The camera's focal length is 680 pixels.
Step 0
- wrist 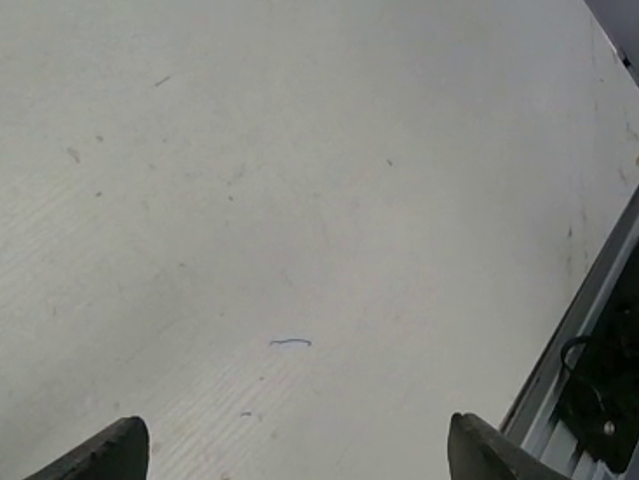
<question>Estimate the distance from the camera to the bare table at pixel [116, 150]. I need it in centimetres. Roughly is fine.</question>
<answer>About 32 cm</answer>
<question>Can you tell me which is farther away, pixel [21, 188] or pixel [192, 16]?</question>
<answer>Pixel [192, 16]</answer>
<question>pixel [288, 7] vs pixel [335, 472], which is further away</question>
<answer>Pixel [288, 7]</answer>
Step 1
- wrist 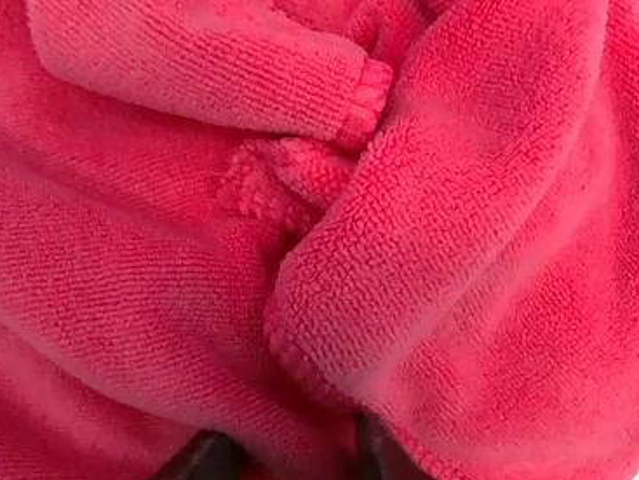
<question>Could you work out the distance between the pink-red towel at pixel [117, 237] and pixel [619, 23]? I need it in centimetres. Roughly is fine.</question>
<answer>About 11 cm</answer>
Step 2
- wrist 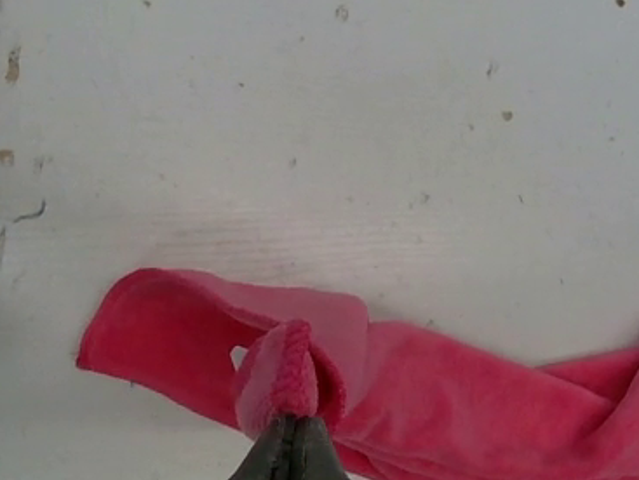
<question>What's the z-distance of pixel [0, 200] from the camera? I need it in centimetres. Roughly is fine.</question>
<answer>About 31 cm</answer>
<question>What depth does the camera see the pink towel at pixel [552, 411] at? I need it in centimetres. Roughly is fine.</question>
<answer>About 36 cm</answer>
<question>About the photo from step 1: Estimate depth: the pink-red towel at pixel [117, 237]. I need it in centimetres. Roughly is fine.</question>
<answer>About 13 cm</answer>
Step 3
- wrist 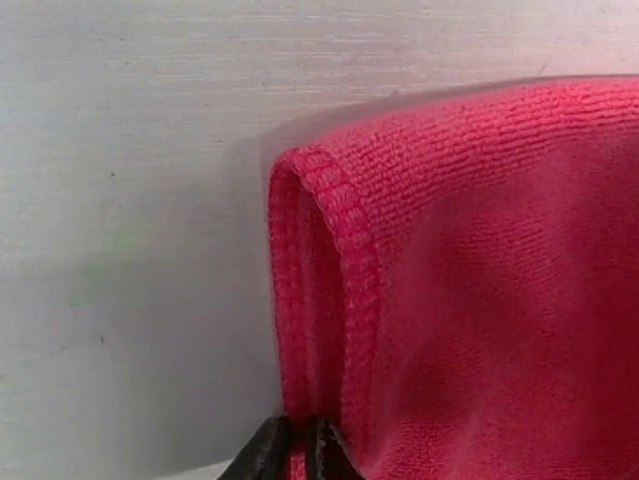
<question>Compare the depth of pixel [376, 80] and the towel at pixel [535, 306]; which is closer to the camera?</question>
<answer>Pixel [376, 80]</answer>
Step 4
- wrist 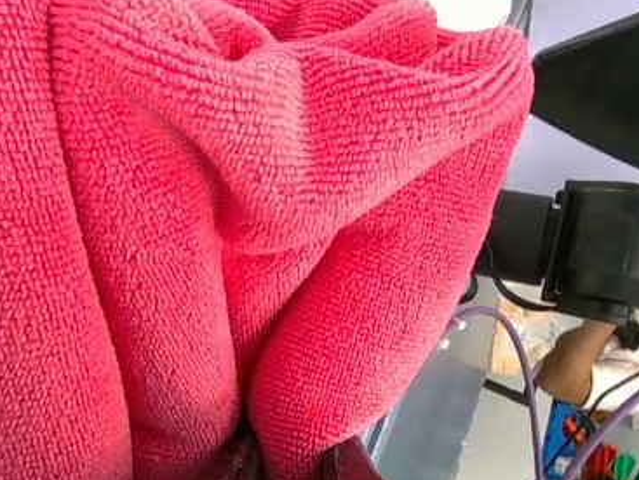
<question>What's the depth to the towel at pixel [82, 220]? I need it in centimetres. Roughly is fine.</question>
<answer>About 10 cm</answer>
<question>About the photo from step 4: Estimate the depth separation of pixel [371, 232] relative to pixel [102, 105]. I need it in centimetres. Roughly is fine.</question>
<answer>About 2 cm</answer>
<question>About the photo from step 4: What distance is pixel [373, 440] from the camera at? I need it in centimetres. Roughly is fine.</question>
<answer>About 39 cm</answer>
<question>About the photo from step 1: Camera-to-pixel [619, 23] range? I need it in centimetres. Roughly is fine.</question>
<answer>About 14 cm</answer>
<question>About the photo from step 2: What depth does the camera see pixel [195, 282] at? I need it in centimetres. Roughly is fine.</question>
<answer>About 32 cm</answer>
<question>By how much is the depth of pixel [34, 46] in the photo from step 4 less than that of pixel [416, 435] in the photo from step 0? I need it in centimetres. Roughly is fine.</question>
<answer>27 cm</answer>
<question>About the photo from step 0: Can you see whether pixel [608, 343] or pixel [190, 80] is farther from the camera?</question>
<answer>Pixel [608, 343]</answer>
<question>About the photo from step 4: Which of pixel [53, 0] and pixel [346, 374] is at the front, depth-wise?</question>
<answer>Pixel [53, 0]</answer>
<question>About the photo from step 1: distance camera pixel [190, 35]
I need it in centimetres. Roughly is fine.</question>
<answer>About 12 cm</answer>
